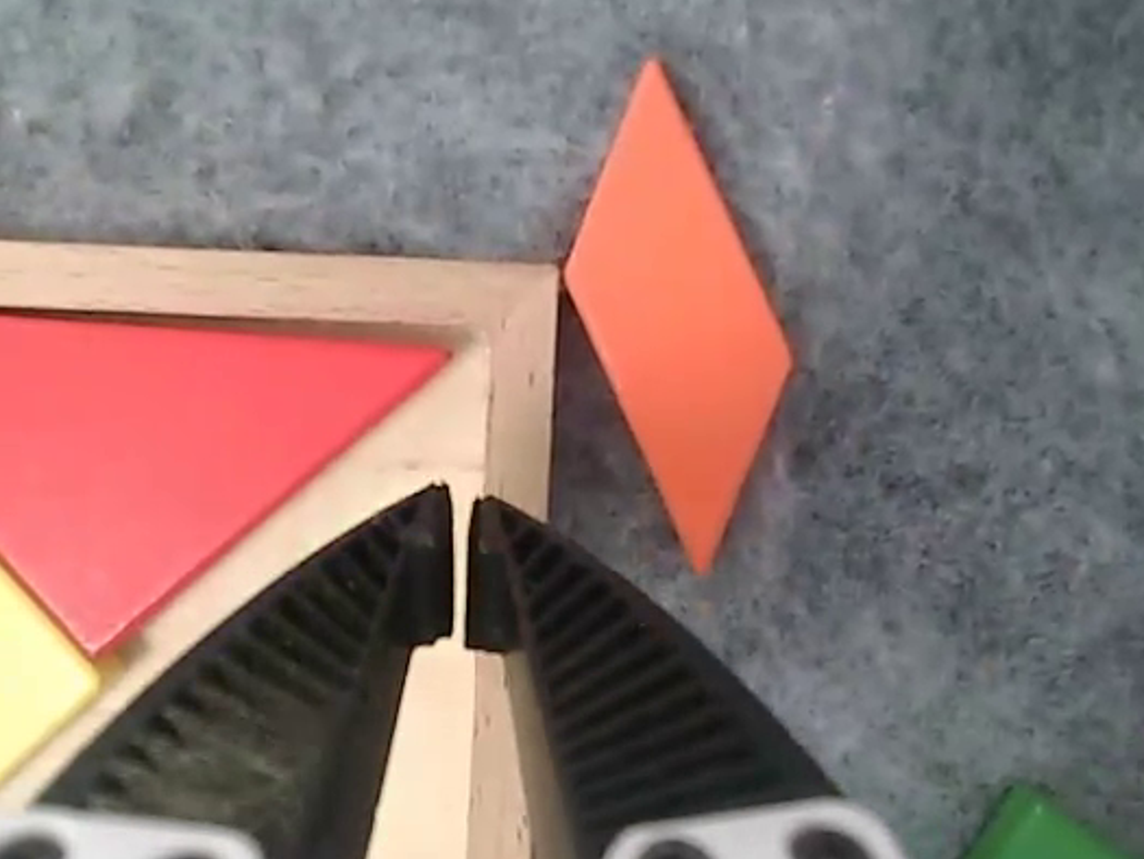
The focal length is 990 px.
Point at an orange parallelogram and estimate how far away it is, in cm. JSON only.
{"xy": [678, 321], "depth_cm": 14.9}
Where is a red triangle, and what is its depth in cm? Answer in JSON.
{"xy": [120, 439], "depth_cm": 14.3}
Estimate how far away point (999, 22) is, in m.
0.152
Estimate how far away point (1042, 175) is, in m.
0.153
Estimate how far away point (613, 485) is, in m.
0.155
